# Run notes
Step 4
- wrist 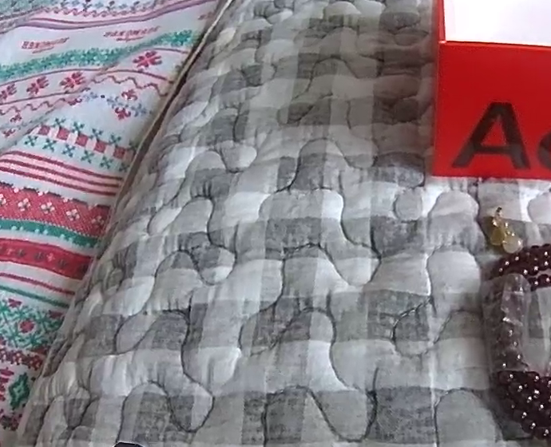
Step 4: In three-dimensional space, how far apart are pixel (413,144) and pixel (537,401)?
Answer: approximately 10.8 centimetres
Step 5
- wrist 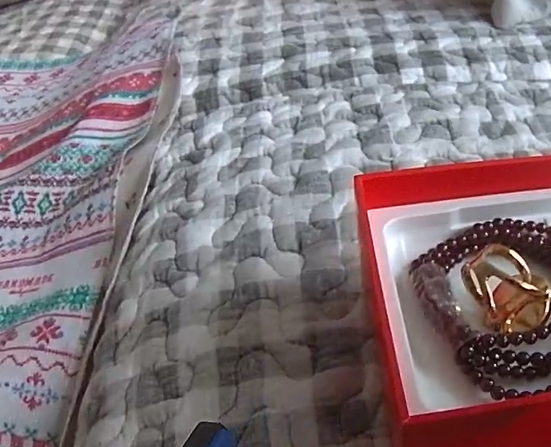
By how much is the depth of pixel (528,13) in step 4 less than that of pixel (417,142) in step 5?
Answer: 9.2 centimetres
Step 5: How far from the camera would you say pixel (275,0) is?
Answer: approximately 50.4 centimetres
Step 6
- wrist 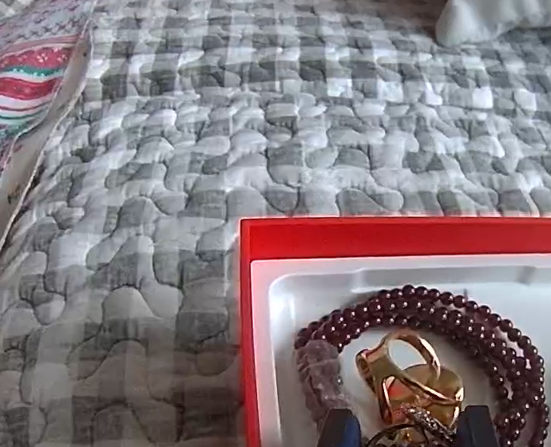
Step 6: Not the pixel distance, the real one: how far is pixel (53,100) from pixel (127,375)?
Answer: approximately 21.3 centimetres
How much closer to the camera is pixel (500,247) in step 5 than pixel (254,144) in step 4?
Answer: 5.2 centimetres
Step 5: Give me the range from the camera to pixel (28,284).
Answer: approximately 32.7 centimetres
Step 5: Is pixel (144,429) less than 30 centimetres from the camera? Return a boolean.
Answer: true
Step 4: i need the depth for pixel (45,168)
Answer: approximately 30.7 centimetres
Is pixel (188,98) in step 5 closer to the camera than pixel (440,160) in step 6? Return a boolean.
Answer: false
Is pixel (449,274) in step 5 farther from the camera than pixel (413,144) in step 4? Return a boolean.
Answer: false
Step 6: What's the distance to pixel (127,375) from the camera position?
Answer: approximately 18.9 centimetres
